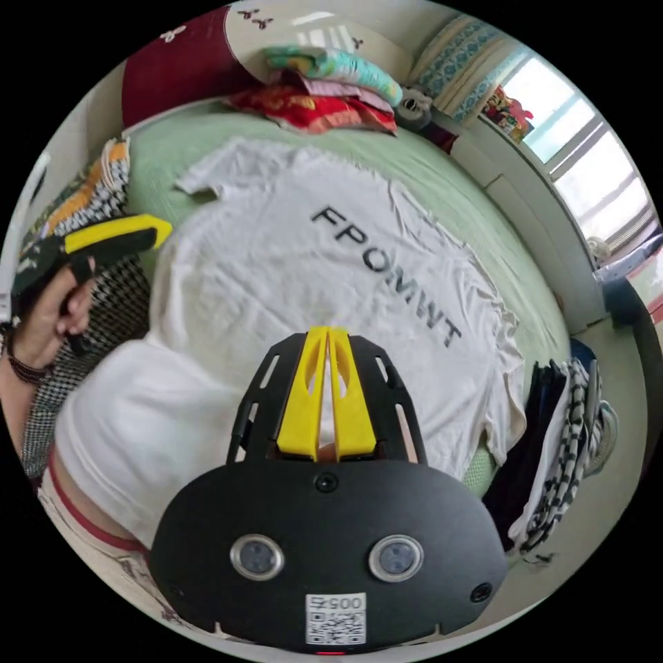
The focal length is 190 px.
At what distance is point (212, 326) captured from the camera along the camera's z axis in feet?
0.626

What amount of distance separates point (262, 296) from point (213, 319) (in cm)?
6.2

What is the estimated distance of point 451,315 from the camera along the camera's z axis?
0.281 meters

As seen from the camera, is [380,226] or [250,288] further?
[380,226]

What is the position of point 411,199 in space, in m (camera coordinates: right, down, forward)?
(0.174, -0.307, 0.346)

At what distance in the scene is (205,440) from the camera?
0.518 feet

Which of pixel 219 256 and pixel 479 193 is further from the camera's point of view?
pixel 479 193

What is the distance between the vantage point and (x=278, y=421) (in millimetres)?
66

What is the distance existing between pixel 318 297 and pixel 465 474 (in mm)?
339

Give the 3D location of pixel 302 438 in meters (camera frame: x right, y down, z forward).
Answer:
(-0.011, 0.035, 0.062)

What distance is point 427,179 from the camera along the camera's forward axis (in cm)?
44.4

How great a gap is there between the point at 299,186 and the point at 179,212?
0.639 feet

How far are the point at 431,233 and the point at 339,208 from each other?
0.650 ft

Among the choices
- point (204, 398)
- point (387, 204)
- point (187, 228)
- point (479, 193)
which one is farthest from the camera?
point (479, 193)

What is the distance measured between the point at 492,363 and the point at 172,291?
51.2cm

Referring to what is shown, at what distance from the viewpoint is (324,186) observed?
10.72 inches

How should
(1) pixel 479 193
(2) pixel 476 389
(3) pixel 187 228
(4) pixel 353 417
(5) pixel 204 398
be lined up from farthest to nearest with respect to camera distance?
(1) pixel 479 193, (2) pixel 476 389, (3) pixel 187 228, (5) pixel 204 398, (4) pixel 353 417

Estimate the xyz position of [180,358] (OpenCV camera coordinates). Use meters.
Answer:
(-0.172, 0.023, 0.177)

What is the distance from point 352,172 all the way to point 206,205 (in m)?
0.290

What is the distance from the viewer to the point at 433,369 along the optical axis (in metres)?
0.243

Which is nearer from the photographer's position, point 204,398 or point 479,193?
point 204,398

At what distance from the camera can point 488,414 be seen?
242mm

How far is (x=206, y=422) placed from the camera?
16.4 cm
